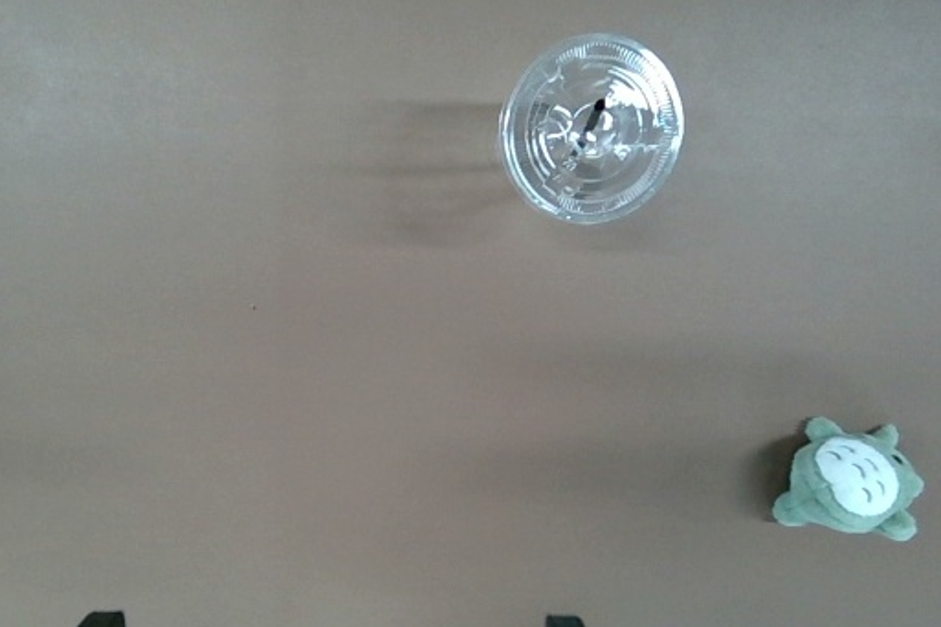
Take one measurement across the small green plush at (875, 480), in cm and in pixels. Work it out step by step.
Physical size: about 10.1 cm
Edges: (793, 469), (922, 487)
Size in pixels = sqrt((922 - 793)^2 + (487 - 469)^2) = 130 px
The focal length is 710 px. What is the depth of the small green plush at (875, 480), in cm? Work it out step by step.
Distance = focal length * physical size / size in pixels = 710 * 10.1 / 130 = 55.2 cm
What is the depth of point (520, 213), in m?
0.53
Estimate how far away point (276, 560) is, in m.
0.60
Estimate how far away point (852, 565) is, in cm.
61.9
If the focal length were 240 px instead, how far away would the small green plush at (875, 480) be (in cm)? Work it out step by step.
Distance = focal length * physical size / size in pixels = 240 * 10.1 / 130 = 18.6 cm
